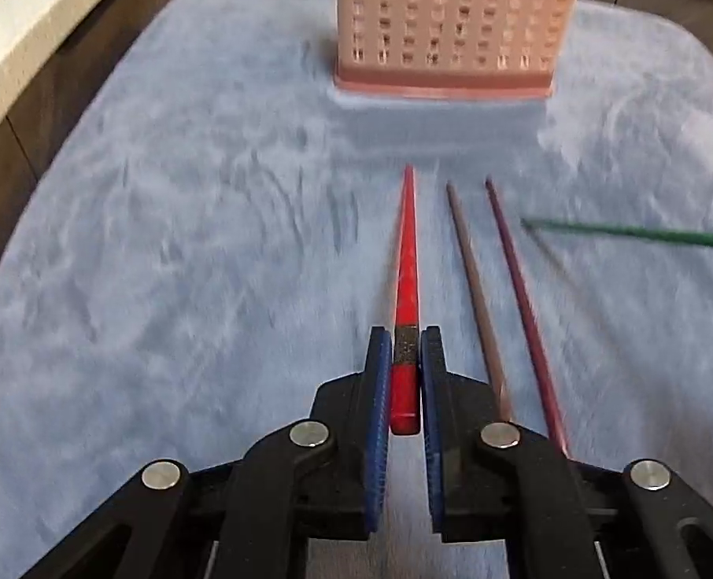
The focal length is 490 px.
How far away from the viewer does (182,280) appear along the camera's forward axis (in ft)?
0.873

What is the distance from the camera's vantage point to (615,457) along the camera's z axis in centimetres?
21.1

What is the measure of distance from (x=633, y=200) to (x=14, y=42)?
0.515 meters

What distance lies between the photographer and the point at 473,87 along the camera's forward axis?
35.3 cm

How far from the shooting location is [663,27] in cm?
46.8

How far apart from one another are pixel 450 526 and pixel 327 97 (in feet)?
1.125

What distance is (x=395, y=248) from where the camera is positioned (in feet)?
0.916

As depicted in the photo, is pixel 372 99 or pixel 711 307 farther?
pixel 372 99

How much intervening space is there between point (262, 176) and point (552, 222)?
7.55 inches

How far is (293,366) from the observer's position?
0.241 m

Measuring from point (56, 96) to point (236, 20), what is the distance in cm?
20.6

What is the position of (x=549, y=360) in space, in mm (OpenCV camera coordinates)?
(101, 40, 241)

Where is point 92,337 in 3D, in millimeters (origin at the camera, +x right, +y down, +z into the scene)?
(-149, 32, 245)

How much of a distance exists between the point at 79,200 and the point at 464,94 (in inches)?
11.90

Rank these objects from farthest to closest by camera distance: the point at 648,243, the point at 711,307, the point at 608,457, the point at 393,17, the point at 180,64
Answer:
the point at 180,64 → the point at 393,17 → the point at 648,243 → the point at 711,307 → the point at 608,457

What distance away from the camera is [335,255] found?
277 millimetres

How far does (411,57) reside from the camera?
13.16 inches

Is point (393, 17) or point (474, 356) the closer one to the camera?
point (474, 356)

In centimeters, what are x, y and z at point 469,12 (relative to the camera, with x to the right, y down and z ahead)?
(7.8, -19.5, 29.6)

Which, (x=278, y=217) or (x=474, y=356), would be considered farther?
(x=278, y=217)

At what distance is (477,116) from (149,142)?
0.251 meters

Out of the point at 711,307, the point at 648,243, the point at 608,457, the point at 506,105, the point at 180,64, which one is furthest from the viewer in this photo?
the point at 180,64

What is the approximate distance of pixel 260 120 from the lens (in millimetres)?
340
